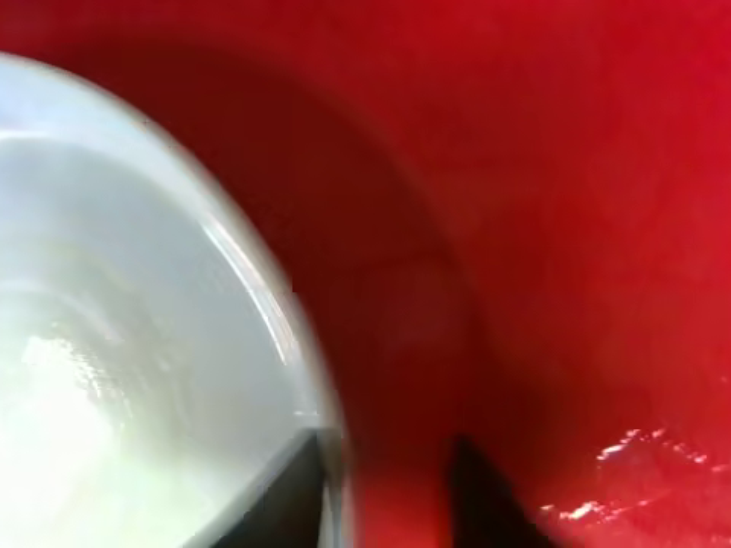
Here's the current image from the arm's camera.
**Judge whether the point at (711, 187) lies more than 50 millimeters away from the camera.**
yes

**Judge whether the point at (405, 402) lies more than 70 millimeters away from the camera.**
yes

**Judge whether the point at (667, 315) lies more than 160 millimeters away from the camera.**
no

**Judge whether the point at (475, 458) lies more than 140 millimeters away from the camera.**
no

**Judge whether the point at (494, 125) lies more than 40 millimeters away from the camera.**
yes

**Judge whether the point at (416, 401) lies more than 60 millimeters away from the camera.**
yes

